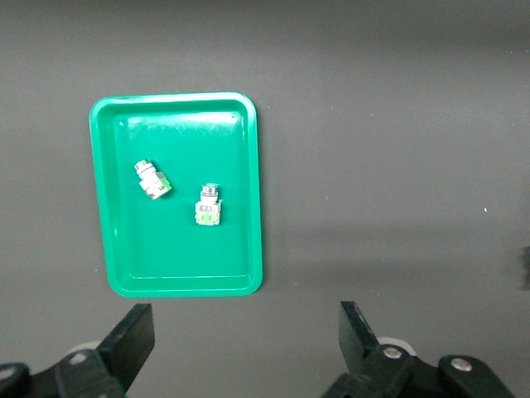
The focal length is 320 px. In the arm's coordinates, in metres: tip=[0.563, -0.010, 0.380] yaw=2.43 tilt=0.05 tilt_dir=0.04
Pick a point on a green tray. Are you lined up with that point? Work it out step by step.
Green tray: at (181, 274)
Where the gripper would land: (270, 211)
Offset right in the image ≈ -0.159 m
Offset up in the image ≈ -0.109 m
Image right, in the arm's axes = (cos(yaw), sin(yaw)) = (cos(2.43), sin(2.43)) = (-0.757, 0.653)
Image up, in the arm's axes = (-sin(yaw), cos(yaw)) = (-0.653, -0.757)
Move = offset right × image right + offset up × image up = -0.159 × (-0.757, 0.653) + (-0.109) × (-0.653, -0.757) = (0.192, -0.021) m
Target = tip + move = (0.563, -0.010) + (0.192, -0.021) = (0.755, -0.031) m
Distance to move = √(0.192² + (-0.021)²) = 0.193 m
Lined up (within 0.02 m)? 0.193 ≥ 0.02, so no
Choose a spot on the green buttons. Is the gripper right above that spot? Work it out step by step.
Green buttons: at (208, 204)
Where the gripper would land: (270, 211)
Offset right in the image ≈ -0.099 m
Offset up in the image ≈ 0.017 m
Image right, in the arm's axes = (cos(yaw), sin(yaw)) = (cos(2.43), sin(2.43)) = (-0.757, 0.653)
Image up, in the arm's axes = (-sin(yaw), cos(yaw)) = (-0.653, -0.757)
Move = offset right × image right + offset up × image up = -0.099 × (-0.757, 0.653) + 0.017 × (-0.653, -0.757) = (0.064, -0.078) m
Target = tip + move = (0.563, -0.010) + (0.064, -0.078) = (0.627, -0.088) m
Distance to move = √(0.064² + (-0.078)²) = 0.101 m
Lined up (within 0.02 m)? 0.101 ≥ 0.02, so no
